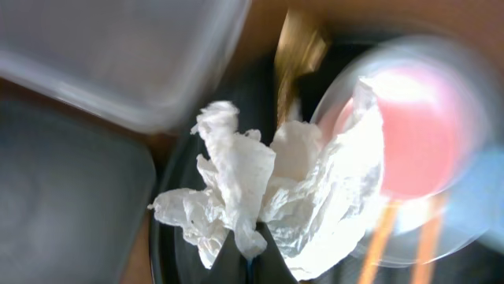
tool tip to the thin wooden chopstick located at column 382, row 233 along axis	11cm
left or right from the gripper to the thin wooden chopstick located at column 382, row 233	right
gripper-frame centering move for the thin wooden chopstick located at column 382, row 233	12cm right; 11cm down
